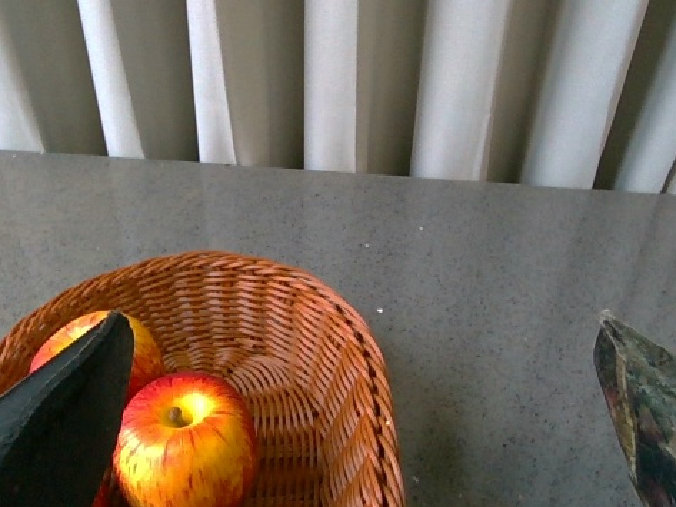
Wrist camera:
the basket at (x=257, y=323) camera distance = 407 mm
axial distance tip to the apple at (x=185, y=454) = 92 mm
the apple at (x=185, y=454) lateral displacement from the gripper axis = left by 64 mm
the basket left or right of hand = left
